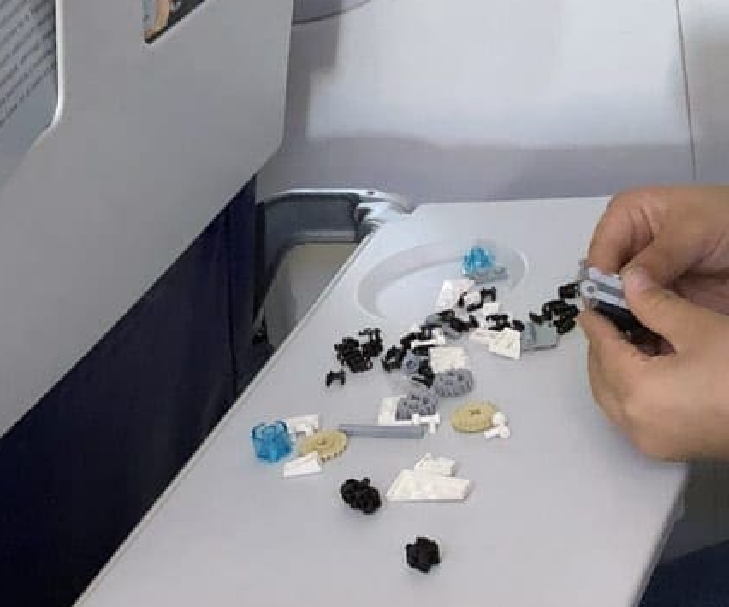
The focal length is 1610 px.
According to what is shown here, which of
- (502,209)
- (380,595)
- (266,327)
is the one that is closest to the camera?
(380,595)

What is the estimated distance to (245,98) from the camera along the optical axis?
35.6 inches

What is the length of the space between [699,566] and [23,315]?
1.53 feet

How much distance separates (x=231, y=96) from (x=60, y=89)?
0.21 metres

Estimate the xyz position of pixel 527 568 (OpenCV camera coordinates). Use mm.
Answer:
(67, 108, 650)

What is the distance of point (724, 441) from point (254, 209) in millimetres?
453

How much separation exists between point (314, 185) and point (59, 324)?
45cm

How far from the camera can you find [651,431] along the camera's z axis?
2.22ft

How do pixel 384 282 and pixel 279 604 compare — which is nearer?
pixel 279 604

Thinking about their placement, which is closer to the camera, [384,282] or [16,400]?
[16,400]

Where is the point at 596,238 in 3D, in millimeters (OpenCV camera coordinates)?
(120, -34, 827)

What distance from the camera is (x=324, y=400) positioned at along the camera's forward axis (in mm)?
795

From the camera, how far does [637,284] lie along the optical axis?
2.38 feet

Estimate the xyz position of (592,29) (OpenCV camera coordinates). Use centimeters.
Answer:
(15, -18, 106)

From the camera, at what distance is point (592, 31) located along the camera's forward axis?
1060mm

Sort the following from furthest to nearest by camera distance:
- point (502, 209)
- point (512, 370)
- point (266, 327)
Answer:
point (266, 327) > point (502, 209) > point (512, 370)

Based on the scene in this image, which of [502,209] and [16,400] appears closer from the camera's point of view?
[16,400]

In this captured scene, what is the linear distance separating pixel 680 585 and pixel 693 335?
313 millimetres

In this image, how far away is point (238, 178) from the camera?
3.04 ft

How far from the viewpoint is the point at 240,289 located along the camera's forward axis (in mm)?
1046

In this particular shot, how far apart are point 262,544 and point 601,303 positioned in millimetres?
200

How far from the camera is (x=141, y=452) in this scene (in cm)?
92

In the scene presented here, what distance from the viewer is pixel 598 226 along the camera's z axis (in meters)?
0.84
